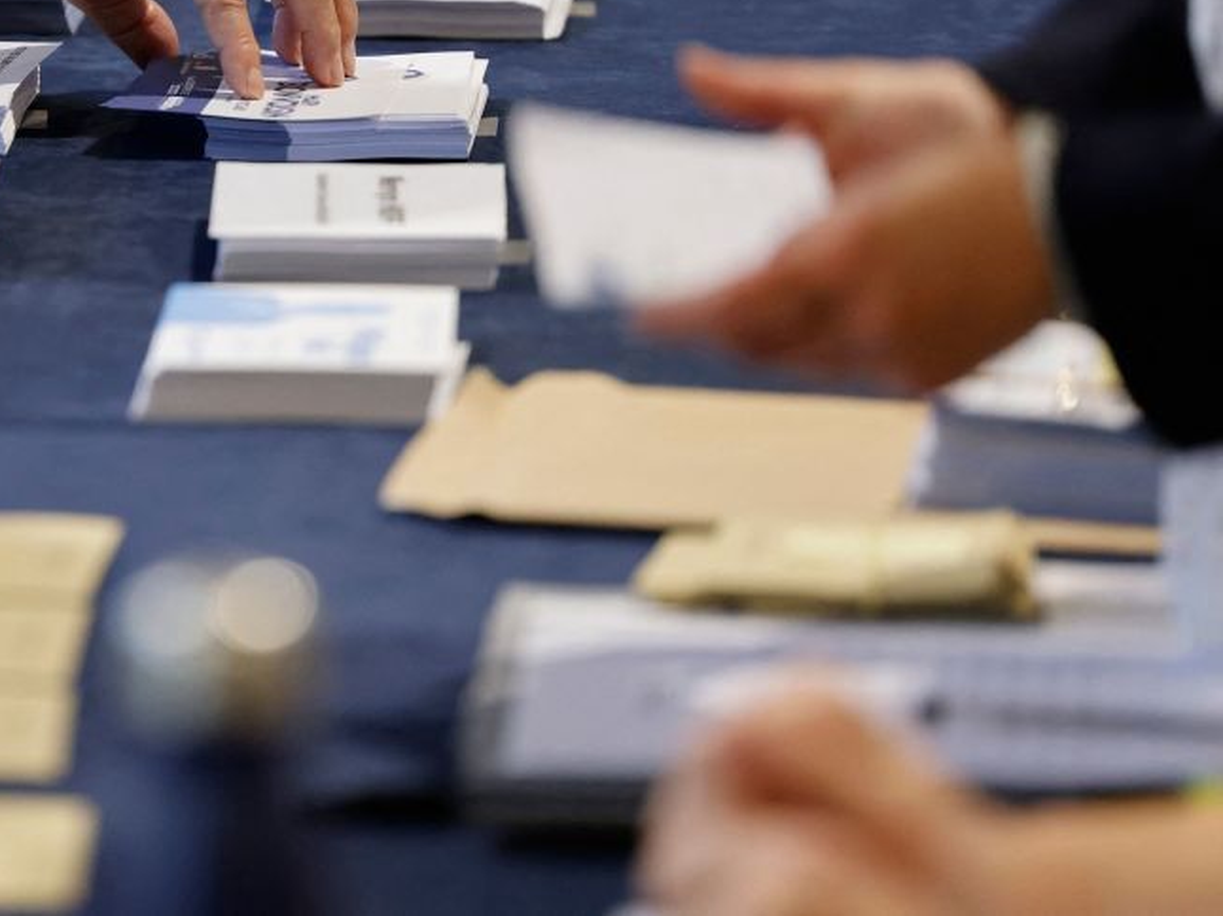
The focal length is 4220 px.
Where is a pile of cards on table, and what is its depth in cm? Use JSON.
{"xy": [324, 112], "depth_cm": 231.4}
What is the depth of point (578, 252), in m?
1.724
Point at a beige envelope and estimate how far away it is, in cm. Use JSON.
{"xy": [667, 457], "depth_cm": 189.2}
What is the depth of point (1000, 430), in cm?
184.4
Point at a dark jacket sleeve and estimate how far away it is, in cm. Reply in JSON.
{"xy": [1110, 38], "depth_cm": 185.4}
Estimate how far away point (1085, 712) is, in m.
1.617
